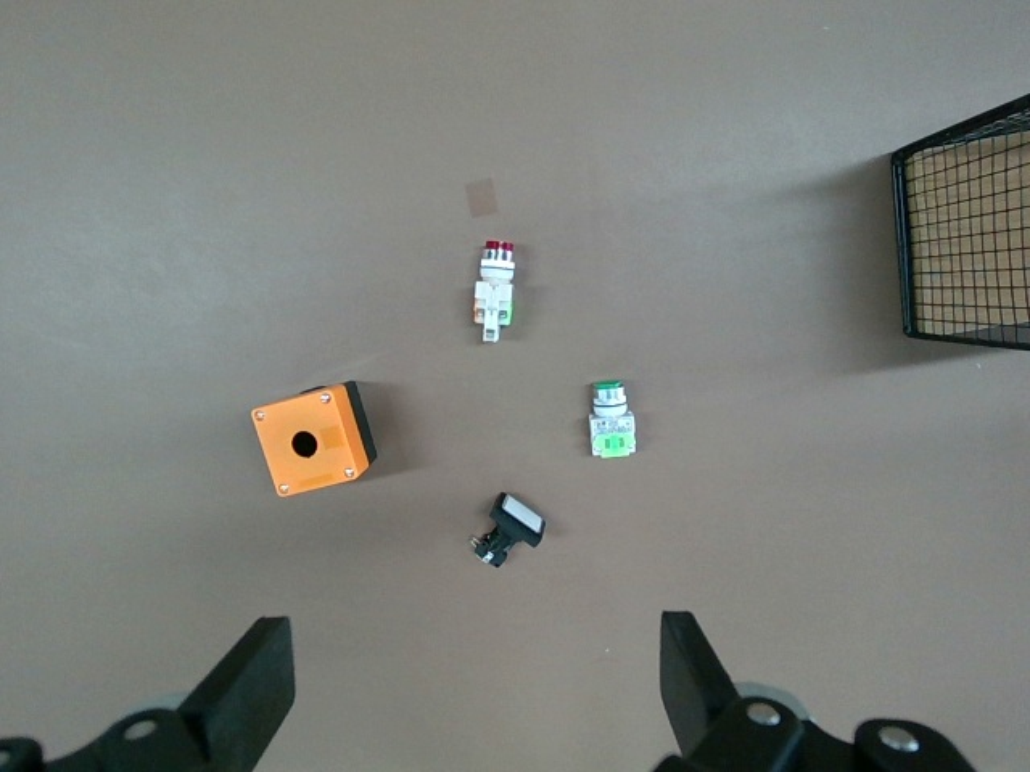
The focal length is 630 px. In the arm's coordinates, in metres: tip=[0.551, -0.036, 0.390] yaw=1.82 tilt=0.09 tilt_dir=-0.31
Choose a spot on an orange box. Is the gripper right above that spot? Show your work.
Orange box: at (313, 435)
Spot straight below the gripper: (530, 388)
Gap right in the image ~ -0.174 m
Gap up in the image ~ -0.026 m
Image right, in the arm's axes = (cos(yaw), sin(yaw)) = (cos(1.82), sin(1.82)) = (-0.247, 0.969)
Image up, in the arm's axes = (-sin(yaw), cos(yaw)) = (-0.969, -0.247)
Move = gap right * image right + gap up * image up = -0.174 * (-0.247, 0.969) + (-0.026) * (-0.969, -0.247) = (0.068, -0.162) m
Target = tip + move = (0.551, -0.036) + (0.068, -0.162) = (0.619, -0.198) m
Length of the move = sqrt(0.068**2 + (-0.162)**2) = 0.176 m
Lined up (within 0.02 m)? 0.176 >= 0.02, so no
